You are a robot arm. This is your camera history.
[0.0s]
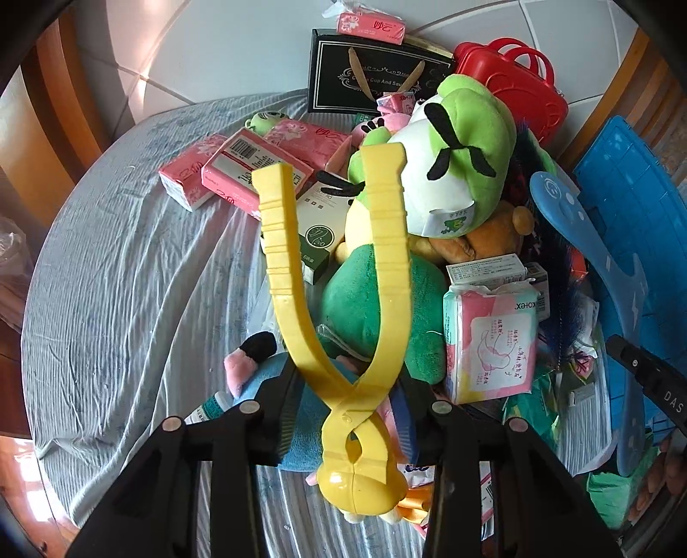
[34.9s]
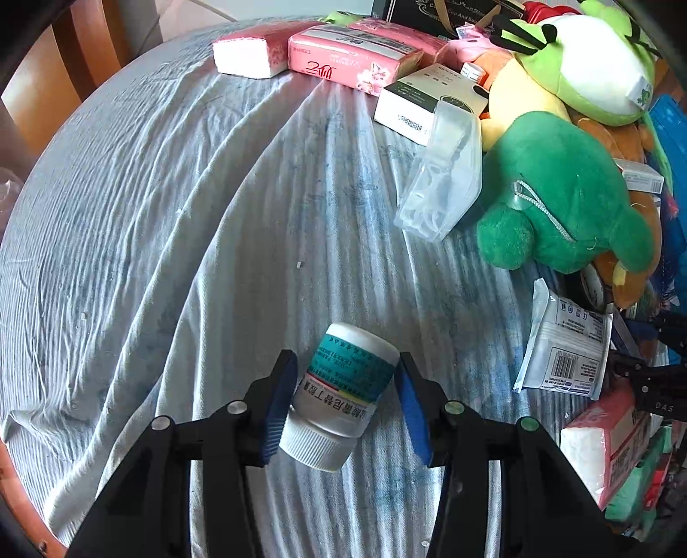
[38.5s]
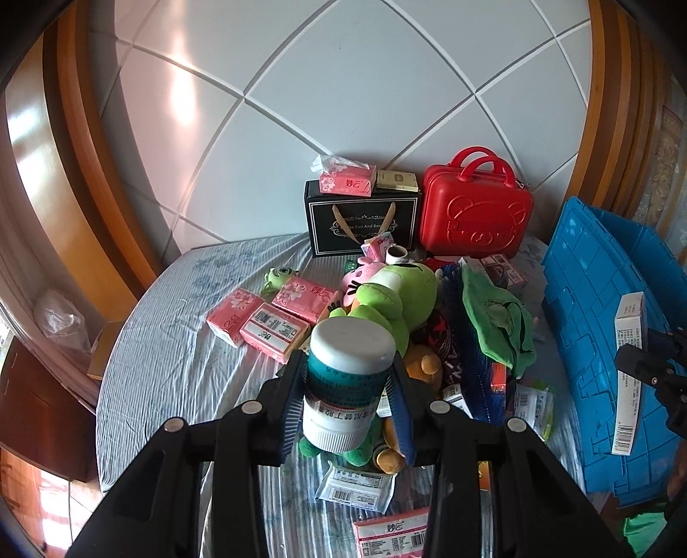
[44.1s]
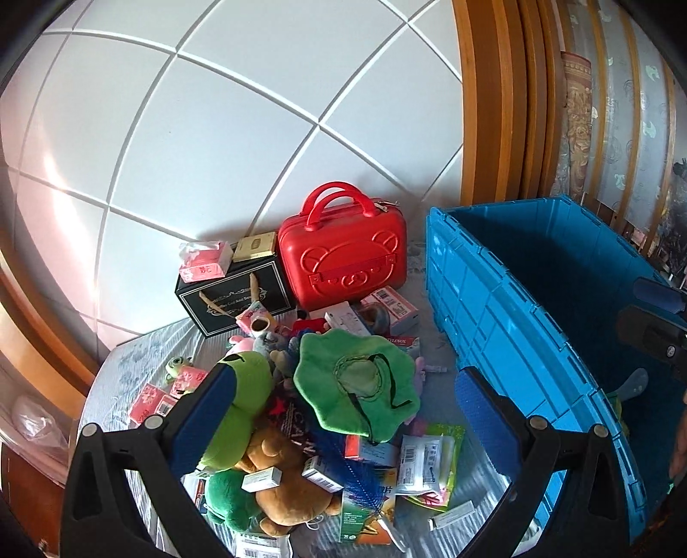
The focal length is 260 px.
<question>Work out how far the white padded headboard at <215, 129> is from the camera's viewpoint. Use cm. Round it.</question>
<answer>46 cm</answer>
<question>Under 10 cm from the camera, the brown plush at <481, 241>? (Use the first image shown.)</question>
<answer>No</answer>
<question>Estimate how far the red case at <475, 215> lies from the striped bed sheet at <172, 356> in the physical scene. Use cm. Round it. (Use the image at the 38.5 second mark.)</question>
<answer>76 cm</answer>
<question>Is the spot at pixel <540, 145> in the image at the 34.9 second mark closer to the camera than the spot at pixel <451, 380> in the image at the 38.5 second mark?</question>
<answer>Yes</answer>
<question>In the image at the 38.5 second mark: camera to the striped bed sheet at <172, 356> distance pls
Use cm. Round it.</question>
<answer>49 cm</answer>
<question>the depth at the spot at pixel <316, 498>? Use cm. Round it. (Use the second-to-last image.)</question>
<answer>31 cm</answer>
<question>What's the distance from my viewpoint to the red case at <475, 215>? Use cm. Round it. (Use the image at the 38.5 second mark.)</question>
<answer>54 cm</answer>
